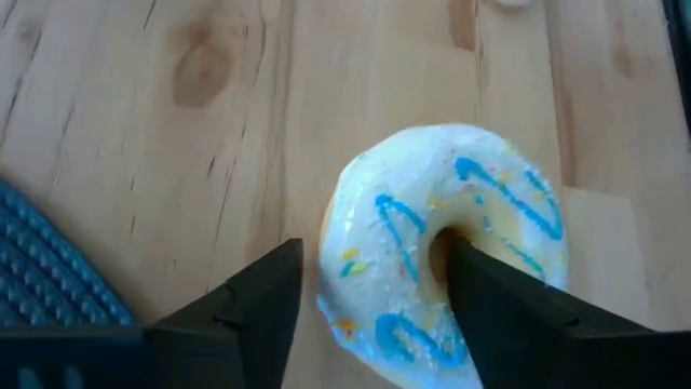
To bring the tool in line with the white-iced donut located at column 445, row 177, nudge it right.
